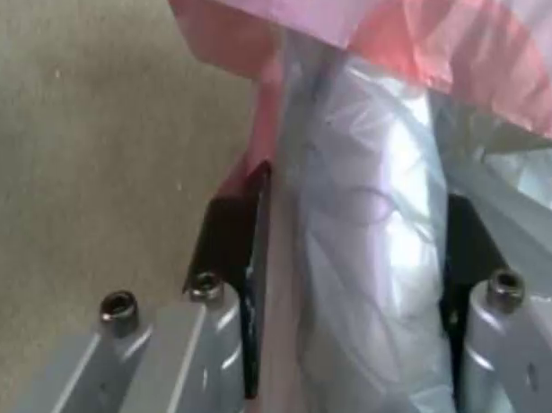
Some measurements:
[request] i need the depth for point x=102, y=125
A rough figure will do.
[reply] approximately 0.34 meters
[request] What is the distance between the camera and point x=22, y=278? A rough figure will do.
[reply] approximately 0.31 meters
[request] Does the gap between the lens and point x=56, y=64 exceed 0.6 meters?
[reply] no
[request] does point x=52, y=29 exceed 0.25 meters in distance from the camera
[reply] yes
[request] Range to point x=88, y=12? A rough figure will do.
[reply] approximately 0.35 meters
